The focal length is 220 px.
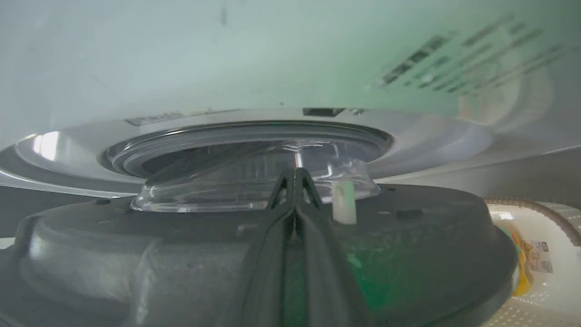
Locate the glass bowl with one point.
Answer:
(218,186)

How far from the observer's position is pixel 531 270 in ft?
1.208
